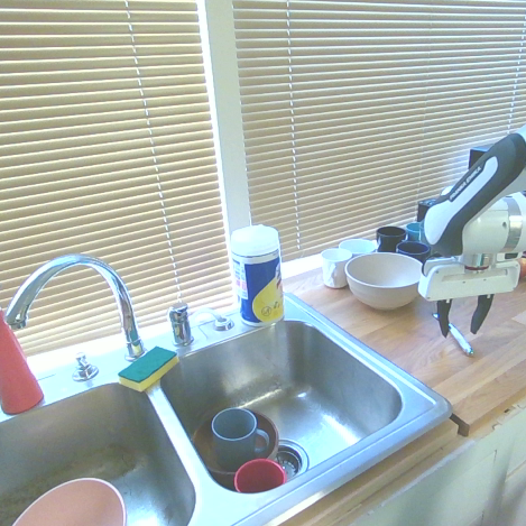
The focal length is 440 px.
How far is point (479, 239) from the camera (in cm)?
68.9
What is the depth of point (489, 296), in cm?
88.2
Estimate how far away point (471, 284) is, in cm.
85.3
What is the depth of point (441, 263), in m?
0.83
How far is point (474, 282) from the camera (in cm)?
85.2
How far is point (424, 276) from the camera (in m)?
0.84
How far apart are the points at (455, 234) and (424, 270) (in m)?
0.17
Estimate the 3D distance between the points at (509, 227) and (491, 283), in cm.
21.0
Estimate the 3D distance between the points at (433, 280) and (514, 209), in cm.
20.3
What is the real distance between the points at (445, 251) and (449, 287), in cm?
16.8
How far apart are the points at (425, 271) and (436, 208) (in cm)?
17.4
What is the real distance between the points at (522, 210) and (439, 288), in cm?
21.8
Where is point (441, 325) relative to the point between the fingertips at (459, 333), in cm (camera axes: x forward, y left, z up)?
-2.0, 4.5, 1.9
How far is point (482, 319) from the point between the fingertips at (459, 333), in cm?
5.5
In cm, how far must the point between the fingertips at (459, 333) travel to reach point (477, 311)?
5.9
